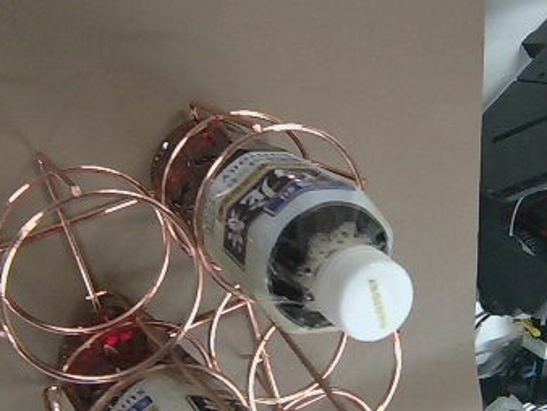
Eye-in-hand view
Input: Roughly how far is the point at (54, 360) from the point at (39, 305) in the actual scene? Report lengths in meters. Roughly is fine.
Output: 0.04 m
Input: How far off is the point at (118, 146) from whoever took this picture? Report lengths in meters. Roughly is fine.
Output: 0.43 m
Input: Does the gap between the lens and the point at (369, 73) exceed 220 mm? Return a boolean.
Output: True
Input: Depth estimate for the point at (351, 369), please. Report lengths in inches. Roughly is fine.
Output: 21 in
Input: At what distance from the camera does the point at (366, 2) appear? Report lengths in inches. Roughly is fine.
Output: 18 in
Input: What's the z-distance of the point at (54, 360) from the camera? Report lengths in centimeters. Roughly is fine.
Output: 44 cm
